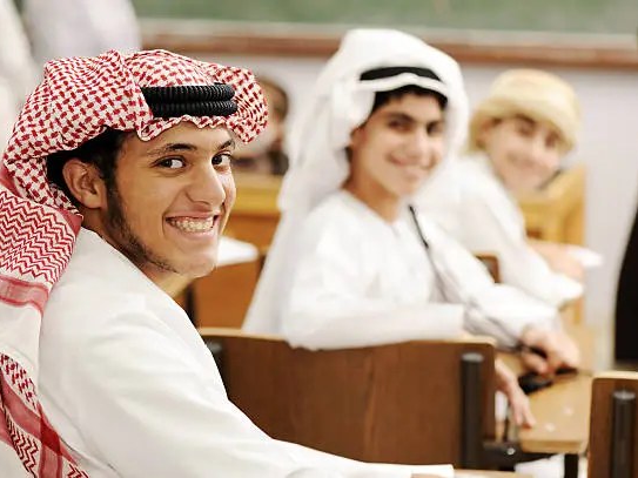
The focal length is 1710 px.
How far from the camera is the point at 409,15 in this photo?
8414 millimetres

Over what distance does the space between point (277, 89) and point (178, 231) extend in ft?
18.1

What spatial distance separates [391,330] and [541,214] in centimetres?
313

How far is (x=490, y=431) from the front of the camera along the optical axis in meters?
3.02

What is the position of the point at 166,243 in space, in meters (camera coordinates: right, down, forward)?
(-0.20, 0.01, 2.22)

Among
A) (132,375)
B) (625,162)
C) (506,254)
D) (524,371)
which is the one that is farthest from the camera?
(625,162)

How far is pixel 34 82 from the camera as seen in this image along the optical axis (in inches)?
199

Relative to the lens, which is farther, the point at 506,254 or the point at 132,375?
the point at 506,254

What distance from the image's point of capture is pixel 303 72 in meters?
8.57

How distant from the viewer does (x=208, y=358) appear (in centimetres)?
223

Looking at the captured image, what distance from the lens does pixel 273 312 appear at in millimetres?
3813

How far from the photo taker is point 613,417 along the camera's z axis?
8.53 ft

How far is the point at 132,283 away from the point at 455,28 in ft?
20.7

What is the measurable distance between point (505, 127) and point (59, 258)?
148 inches

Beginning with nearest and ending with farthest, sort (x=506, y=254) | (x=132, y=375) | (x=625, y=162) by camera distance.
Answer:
(x=132, y=375)
(x=506, y=254)
(x=625, y=162)

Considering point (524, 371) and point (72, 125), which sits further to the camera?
point (524, 371)

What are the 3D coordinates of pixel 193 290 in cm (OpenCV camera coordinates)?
(-35, 15, 479)

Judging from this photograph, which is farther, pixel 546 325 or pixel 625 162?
pixel 625 162

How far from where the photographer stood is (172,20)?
8713 millimetres

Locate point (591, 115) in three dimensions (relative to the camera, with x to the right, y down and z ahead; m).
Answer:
(1.29, -0.58, 8.09)

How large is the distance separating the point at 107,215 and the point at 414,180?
1.68 m

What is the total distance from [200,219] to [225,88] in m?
0.17

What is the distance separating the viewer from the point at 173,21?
8713 millimetres
